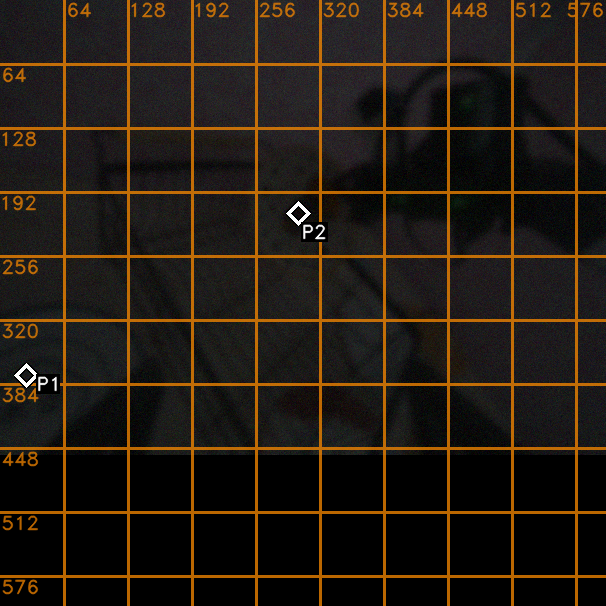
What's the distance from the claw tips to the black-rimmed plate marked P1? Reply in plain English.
roughly 35 cm

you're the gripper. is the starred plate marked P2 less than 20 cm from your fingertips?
nope

